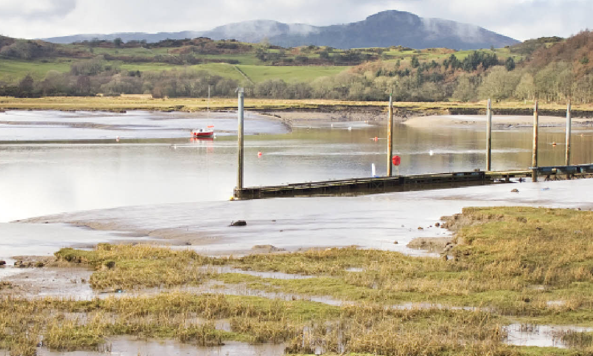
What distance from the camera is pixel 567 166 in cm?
4523

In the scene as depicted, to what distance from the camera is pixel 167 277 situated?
15783 mm

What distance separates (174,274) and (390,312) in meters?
5.36

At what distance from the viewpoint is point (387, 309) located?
12.8 metres

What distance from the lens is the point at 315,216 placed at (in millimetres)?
27783

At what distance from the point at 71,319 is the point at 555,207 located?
22118 mm

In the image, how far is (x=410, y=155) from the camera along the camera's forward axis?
59.8 metres

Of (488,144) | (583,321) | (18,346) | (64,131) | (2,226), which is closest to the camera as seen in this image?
(18,346)

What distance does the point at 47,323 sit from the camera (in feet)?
38.6

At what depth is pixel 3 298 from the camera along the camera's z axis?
13746mm

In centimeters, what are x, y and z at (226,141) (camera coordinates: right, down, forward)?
(-656, -345, 7230)

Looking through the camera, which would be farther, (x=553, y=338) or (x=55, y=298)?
(x=55, y=298)

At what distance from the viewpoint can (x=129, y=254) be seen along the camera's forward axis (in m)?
18.9

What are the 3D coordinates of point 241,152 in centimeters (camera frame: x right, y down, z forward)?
(-249, -119, 3521)

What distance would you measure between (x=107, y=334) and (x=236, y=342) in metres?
1.93

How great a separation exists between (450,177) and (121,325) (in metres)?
30.5

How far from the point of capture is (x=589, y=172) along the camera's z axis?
4572 cm

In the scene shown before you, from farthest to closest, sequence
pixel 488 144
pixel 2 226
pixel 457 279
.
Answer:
1. pixel 488 144
2. pixel 2 226
3. pixel 457 279

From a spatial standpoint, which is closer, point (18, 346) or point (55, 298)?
point (18, 346)

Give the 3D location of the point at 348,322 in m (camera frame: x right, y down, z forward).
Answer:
(0.74, 2.11, 11.81)

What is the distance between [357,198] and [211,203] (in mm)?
6646

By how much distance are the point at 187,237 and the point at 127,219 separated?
4869mm
